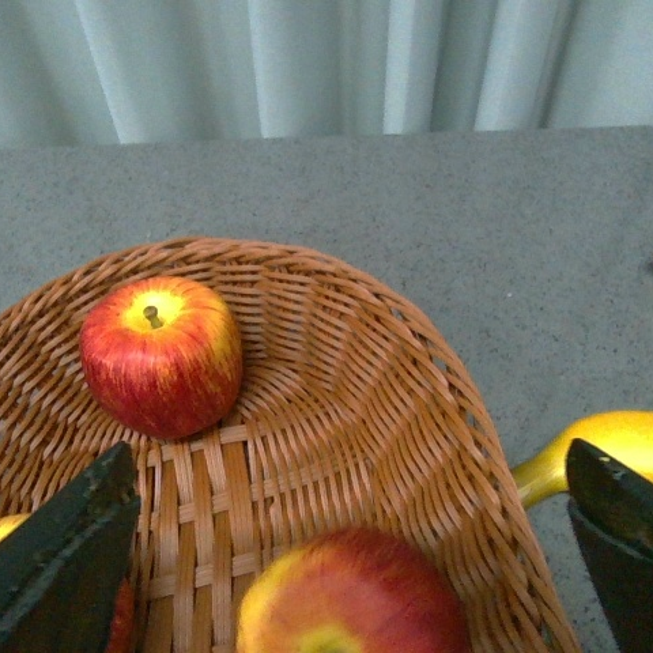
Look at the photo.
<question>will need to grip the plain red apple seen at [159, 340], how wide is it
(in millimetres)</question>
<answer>Probably around 67 millimetres.</answer>
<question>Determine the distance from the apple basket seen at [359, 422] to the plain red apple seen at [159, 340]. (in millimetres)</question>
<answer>Straight line: 101 millimetres.</answer>
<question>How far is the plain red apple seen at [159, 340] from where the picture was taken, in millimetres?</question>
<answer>Looks like 222 millimetres.</answer>
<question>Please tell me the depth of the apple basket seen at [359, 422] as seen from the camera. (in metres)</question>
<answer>Approximately 0.258 metres.</answer>
